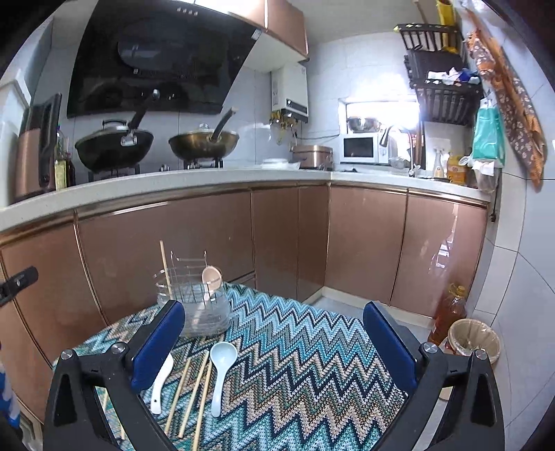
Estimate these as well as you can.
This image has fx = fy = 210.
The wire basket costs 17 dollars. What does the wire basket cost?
It costs 17 dollars.

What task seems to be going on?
Utensils seem to be getting sorted into a wire basket.

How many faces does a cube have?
A cube has six faces.

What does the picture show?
A kitchen with brown cabinets, two pans on the cooktop, and a patterned cloth in front holding utensils and a wire basket, with dark gripper fingers at the edges.

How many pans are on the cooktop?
Two pans

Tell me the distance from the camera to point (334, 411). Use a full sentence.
The estimated depth of point (334, 411) from the camera is 23.3 cm.

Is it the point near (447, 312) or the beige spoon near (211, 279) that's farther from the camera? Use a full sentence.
Of the point near (447, 312) and the beige spoon near (211, 279), the one farther from the camera is the point near (447, 312).

